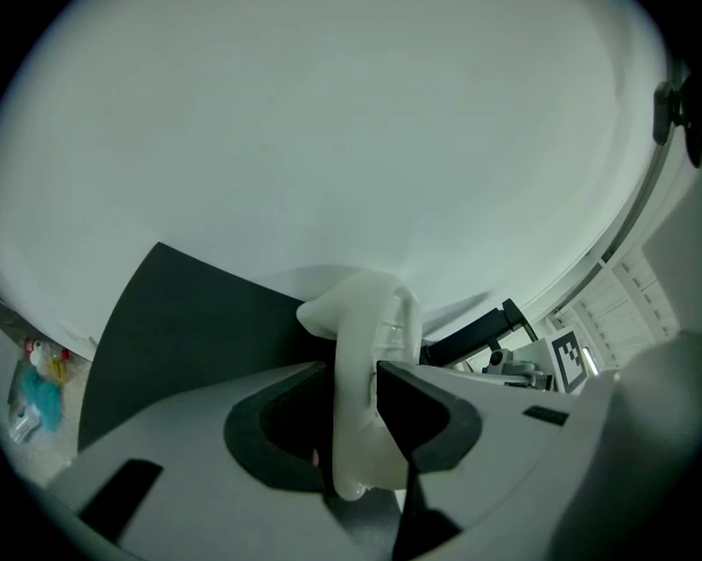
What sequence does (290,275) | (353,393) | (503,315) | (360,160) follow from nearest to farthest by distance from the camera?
(360,160) < (353,393) < (290,275) < (503,315)

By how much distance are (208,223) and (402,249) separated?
4.94 inches

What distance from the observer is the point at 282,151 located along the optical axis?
6.3cm

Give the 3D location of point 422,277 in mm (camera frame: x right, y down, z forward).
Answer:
(68, -3, 159)

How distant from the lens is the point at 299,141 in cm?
6.1

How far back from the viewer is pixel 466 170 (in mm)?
86

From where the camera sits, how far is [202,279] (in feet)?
0.27

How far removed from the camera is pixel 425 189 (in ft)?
0.30

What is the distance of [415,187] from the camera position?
0.09 meters

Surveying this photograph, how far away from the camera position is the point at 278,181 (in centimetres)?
7.2

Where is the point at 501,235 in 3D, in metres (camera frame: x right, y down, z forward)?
(0.153, -0.046, 0.141)

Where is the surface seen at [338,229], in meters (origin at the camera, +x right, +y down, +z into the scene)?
(-0.008, -0.031, 0.101)

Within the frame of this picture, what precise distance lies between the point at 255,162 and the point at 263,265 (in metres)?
0.06

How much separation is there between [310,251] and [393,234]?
5.6cm

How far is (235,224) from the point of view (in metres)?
0.08

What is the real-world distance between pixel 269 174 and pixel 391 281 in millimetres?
106

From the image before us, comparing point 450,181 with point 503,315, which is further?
point 503,315

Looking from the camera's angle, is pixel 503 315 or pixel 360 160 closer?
pixel 360 160

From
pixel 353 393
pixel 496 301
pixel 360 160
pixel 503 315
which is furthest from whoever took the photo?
pixel 496 301

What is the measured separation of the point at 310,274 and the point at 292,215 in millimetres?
46

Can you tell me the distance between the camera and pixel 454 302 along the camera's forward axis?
8.97 inches

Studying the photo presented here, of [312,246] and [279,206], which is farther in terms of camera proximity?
[312,246]
